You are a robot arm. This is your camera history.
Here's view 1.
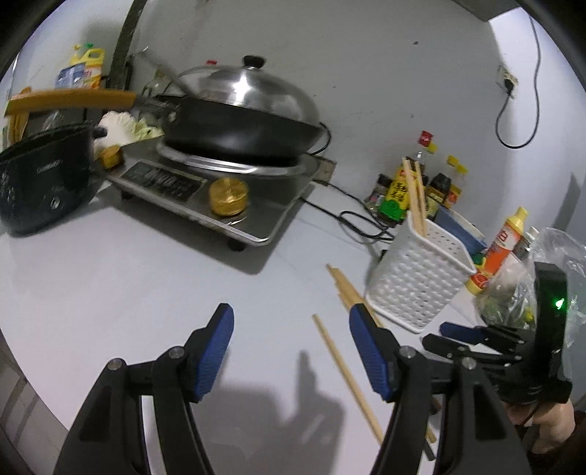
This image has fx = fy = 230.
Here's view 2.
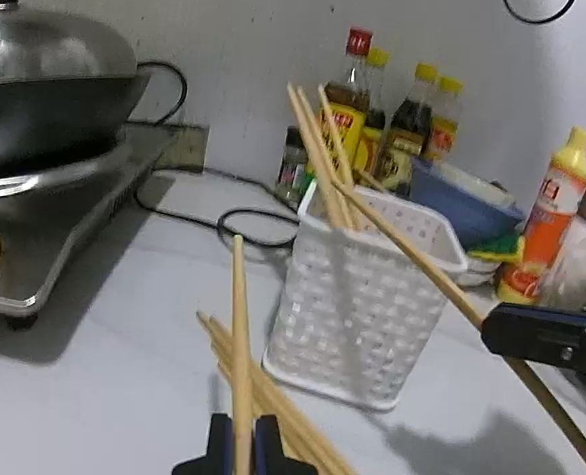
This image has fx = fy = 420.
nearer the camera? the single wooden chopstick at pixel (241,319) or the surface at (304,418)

The single wooden chopstick at pixel (241,319).

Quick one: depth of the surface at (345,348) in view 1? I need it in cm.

21.5 cm.

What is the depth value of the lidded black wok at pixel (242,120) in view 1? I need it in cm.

23.7 cm.

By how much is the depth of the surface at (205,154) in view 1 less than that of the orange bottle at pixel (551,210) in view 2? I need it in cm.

13.7 cm.

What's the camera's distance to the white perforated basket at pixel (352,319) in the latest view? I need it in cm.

24.1 cm.

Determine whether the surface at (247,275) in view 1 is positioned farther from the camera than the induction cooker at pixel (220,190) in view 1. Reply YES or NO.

YES.

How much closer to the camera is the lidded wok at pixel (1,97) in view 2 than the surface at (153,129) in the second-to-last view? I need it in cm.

19.6 cm.

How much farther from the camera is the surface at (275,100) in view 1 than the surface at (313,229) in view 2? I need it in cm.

4.5 cm.

